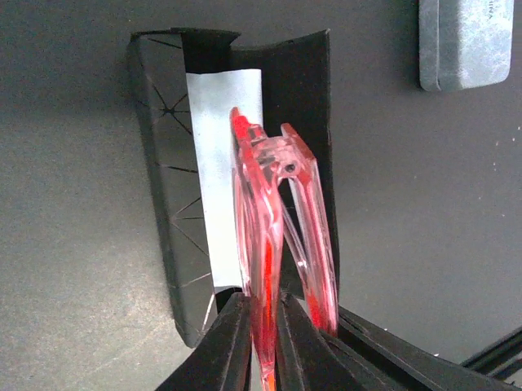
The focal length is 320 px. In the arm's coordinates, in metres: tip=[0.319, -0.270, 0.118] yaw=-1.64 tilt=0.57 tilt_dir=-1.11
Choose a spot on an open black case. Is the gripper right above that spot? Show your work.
Open black case: at (163, 180)
Spot straight below the gripper: (192, 241)
Error right in the image ≈ -0.012 m
Error up in the image ≈ 0.031 m
Image right, in the arm's axes = (cos(yaw), sin(yaw)) = (cos(-1.64), sin(-1.64)) = (-0.069, -0.998)
Image up, in the arm's axes = (-sin(yaw), cos(yaw)) = (0.998, -0.069)
Move = error right × image right + error up × image up = -0.012 × (-0.069, -0.998) + 0.031 × (0.998, -0.069) = (0.032, 0.010) m
Target = tip + move = (0.319, -0.270) + (0.032, 0.010) = (0.351, -0.260) m
Distance to move = √(0.032² + 0.010²) = 0.034 m
Lined up (within 0.02 m)? 0.034 ≥ 0.02, so no
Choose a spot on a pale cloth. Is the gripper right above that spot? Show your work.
Pale cloth: at (215, 162)
Spot straight below the gripper: (192, 241)
Error right in the image ≈ 0.022 m
Error up in the image ≈ 0.038 m
Image right, in the arm's axes = (cos(yaw), sin(yaw)) = (cos(-1.64), sin(-1.64)) = (-0.069, -0.998)
Image up, in the arm's axes = (-sin(yaw), cos(yaw)) = (0.998, -0.069)
Move = error right × image right + error up × image up = 0.022 × (-0.069, -0.998) + 0.038 × (0.998, -0.069) = (0.036, -0.025) m
Target = tip + move = (0.319, -0.270) + (0.036, -0.025) = (0.355, -0.295) m
Distance to move = √(0.036² + (-0.025)²) = 0.044 m
Lined up (within 0.02 m)? 0.044 ≥ 0.02, so no
